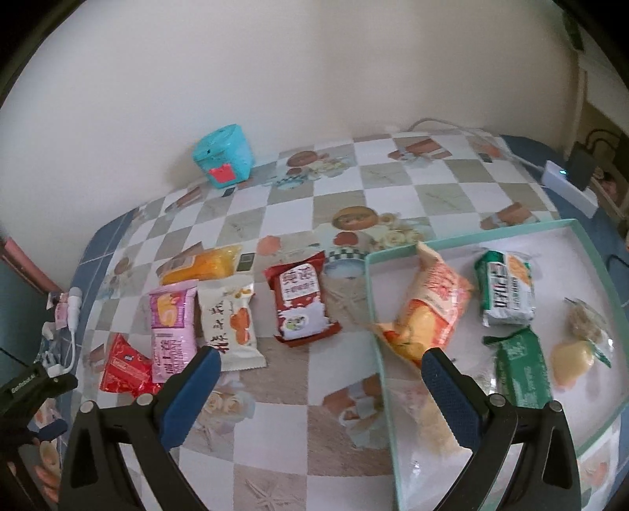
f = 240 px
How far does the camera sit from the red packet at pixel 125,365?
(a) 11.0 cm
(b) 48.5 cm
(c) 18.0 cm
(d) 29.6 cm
c
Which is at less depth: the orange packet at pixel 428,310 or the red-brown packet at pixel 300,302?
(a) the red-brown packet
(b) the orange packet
b
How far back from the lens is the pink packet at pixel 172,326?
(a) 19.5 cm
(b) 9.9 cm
a
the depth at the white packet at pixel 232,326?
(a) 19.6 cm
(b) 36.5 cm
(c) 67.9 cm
a
